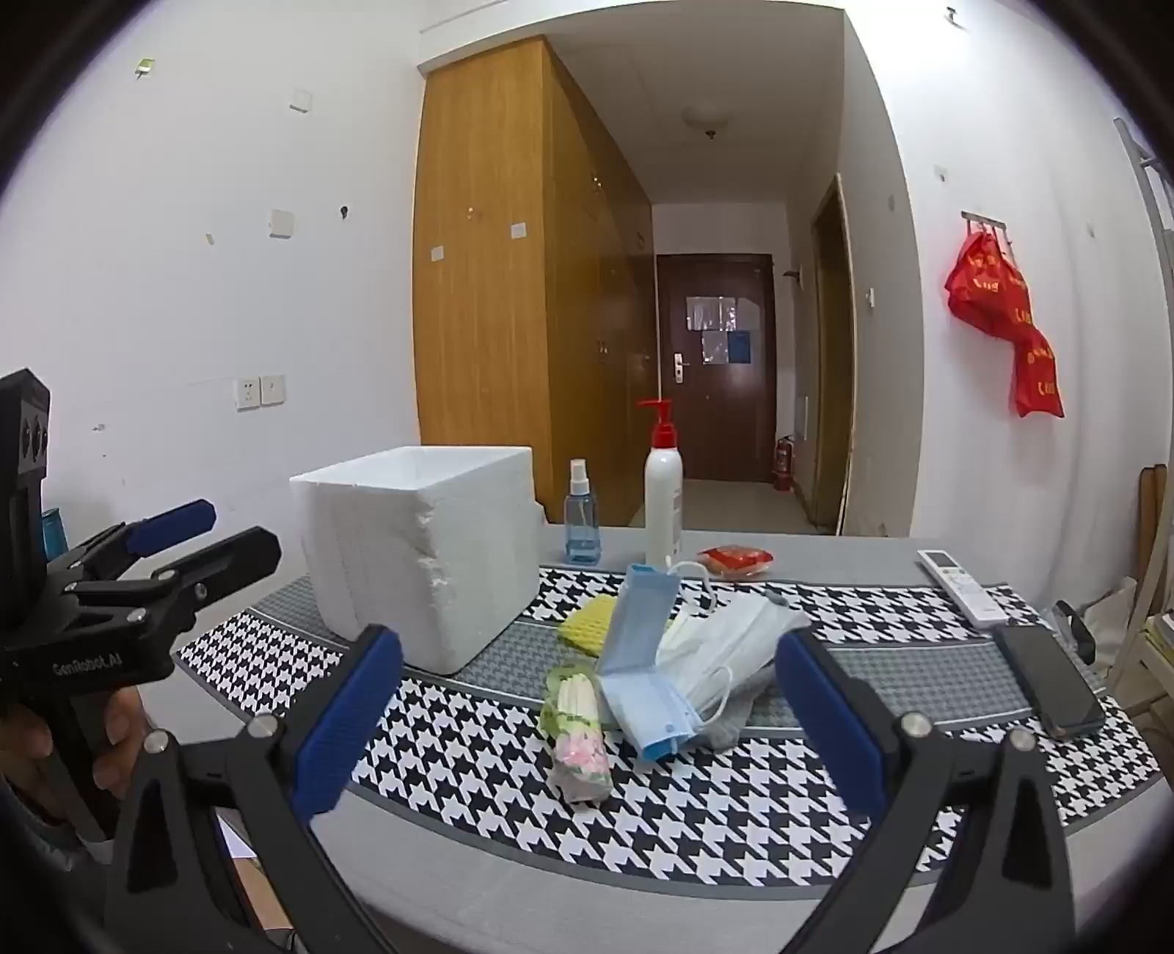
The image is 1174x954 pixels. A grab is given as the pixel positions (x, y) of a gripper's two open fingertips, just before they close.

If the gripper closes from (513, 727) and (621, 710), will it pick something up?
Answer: Yes

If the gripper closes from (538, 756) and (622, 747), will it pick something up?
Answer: Yes

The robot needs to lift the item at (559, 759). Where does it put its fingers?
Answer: [[535, 745], [617, 735]]

